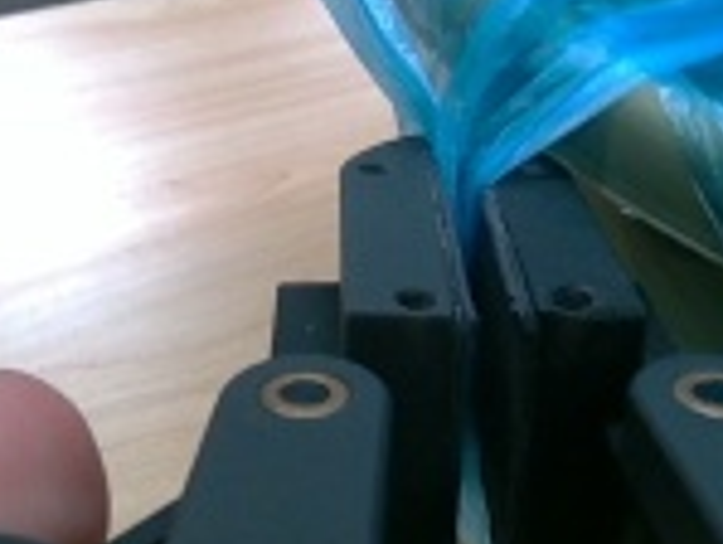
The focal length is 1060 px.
- depth order the surface at x=157, y=269 vs the surface at x=589, y=449 - farther: The surface at x=157, y=269
- the surface at x=507, y=395 vs the surface at x=468, y=26 farther: The surface at x=468, y=26
- Euclidean the surface at x=254, y=444–the surface at x=507, y=395: 26 millimetres
- the surface at x=254, y=444 distance from viewpoint: 67 millimetres
- the surface at x=172, y=361 vs the surface at x=521, y=429 depth delta: 258 millimetres
- est. distance the surface at x=172, y=361 to the surface at x=468, y=26: 239 millimetres
